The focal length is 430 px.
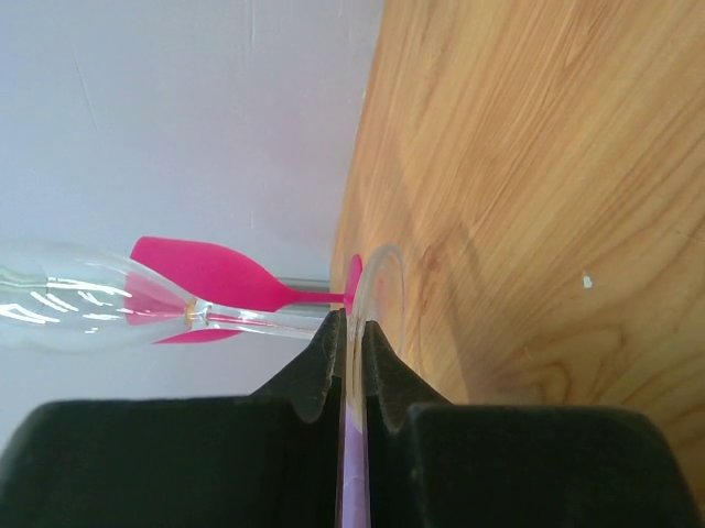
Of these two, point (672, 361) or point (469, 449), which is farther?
point (672, 361)

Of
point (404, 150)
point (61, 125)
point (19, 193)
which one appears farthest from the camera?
point (19, 193)

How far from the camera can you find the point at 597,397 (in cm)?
8.4

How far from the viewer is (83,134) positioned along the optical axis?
15.41 inches

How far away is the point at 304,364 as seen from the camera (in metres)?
0.095

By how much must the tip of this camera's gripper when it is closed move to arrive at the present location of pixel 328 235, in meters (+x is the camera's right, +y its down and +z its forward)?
(-0.036, -0.057, 0.367)

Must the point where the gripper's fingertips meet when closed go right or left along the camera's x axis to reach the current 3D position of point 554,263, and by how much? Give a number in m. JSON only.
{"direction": "right", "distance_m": 0.047}

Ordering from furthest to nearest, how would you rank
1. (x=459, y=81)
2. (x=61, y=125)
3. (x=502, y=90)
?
(x=61, y=125) → (x=459, y=81) → (x=502, y=90)

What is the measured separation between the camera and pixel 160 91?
0.366 meters

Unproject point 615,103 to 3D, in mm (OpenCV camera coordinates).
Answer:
(51, -33, 85)

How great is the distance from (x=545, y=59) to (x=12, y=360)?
0.564 m

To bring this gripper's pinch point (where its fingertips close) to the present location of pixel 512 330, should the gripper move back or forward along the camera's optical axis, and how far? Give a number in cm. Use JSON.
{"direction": "back", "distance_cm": 3.2}

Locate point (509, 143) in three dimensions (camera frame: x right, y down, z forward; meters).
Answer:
(0.044, -0.036, 0.125)

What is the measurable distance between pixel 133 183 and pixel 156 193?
0.023m

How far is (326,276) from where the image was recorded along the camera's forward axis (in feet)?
1.881

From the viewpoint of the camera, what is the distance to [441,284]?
0.172 meters

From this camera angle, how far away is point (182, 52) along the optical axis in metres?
0.342

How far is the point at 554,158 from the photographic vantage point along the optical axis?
103 mm

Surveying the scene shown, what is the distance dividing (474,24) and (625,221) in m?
0.110

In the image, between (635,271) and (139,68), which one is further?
(139,68)

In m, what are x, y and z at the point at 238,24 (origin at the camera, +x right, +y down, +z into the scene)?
(-0.093, -0.188, 0.329)

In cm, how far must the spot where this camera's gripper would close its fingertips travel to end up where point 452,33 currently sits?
12.5

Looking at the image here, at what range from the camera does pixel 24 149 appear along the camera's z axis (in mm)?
398

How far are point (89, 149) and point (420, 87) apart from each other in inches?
13.52

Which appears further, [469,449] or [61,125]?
[61,125]

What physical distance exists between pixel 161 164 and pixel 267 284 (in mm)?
191

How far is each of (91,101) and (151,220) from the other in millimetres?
143
